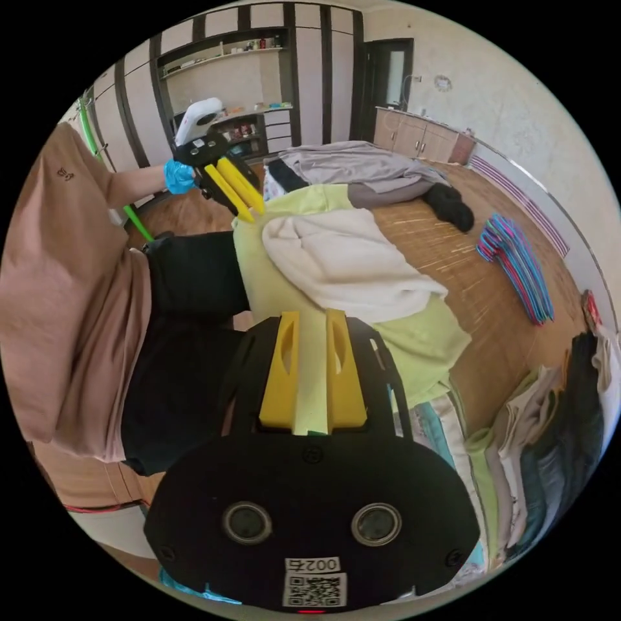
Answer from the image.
Input: Tell me the distance from the camera to point 317,376.
[a] 85 centimeters
[b] 21 centimeters
[c] 42 centimeters
[d] 172 centimeters
Output: [b] 21 centimeters
Input: What's the distance from my viewpoint to point 437,405?
[a] 7 centimeters
[b] 4 centimeters
[c] 25 centimeters
[d] 14 centimeters
Output: [c] 25 centimeters
Input: What is the true 3D distance from point 324,152 to point 414,304?
[a] 54 centimeters
[b] 81 centimeters
Output: [b] 81 centimeters
Input: From the camera's point of view, is point 414,304 more than 20 centimeters away?
[a] Yes
[b] No
Output: [a] Yes
Input: please estimate depth for point 324,152
[a] 171 centimeters
[b] 104 centimeters
[c] 63 centimeters
Output: [c] 63 centimeters
Input: Any idea how far point 409,248 is from point 173,267?
[a] 52 centimeters
[b] 114 centimeters
Output: [a] 52 centimeters
Input: camera to point 409,248 distance pls
[a] 108 centimeters
[b] 40 centimeters
[c] 66 centimeters
Output: [b] 40 centimeters
Input: Along the viewing direction, how far away is point 205,339?
[a] 51 centimeters
[b] 26 centimeters
Output: [b] 26 centimeters
